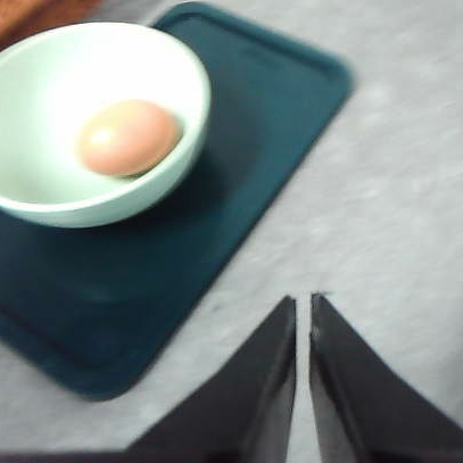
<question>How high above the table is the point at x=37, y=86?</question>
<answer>~4.7 cm</answer>
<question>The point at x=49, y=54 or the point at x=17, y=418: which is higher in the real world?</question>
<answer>The point at x=49, y=54</answer>
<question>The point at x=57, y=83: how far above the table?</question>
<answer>~4.2 cm</answer>
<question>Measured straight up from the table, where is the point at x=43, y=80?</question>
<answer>~4.8 cm</answer>
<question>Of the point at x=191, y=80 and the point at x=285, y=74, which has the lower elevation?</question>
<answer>The point at x=285, y=74</answer>
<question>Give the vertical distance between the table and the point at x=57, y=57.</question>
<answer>~5.4 cm</answer>
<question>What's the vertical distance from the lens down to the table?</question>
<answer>~27.3 cm</answer>
